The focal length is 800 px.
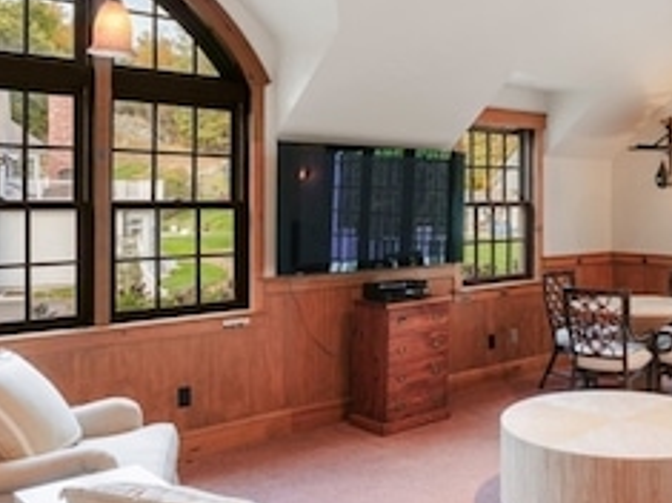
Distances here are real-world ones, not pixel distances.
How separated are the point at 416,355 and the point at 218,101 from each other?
2.04 m

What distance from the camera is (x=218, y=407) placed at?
5.10 meters

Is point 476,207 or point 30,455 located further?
point 476,207

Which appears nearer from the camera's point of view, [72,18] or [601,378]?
[72,18]

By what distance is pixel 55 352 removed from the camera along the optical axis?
15.0 ft

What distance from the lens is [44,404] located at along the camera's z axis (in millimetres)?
3452

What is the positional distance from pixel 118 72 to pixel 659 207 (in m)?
4.64

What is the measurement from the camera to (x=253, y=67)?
200 inches

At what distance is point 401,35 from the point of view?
183 inches

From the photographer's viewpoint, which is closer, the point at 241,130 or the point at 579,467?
the point at 579,467

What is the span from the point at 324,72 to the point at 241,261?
1.32 meters

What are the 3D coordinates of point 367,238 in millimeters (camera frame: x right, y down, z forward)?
(252, -96, 5533)

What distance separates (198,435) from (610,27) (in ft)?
12.6

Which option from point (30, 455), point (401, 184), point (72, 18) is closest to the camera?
point (30, 455)

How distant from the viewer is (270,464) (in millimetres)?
4747

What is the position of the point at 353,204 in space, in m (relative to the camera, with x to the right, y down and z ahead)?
(0.15, -0.33, 5.47)

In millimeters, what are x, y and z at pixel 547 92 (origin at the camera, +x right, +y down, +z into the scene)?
(1830, -1367, 6601)

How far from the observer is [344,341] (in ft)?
18.3

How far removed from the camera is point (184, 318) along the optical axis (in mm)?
4982

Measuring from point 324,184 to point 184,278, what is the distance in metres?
1.04

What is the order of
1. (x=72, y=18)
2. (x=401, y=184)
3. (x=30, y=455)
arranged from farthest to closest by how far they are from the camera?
(x=401, y=184)
(x=72, y=18)
(x=30, y=455)

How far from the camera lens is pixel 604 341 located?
16.8 feet

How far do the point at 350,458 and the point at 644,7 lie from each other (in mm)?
3635
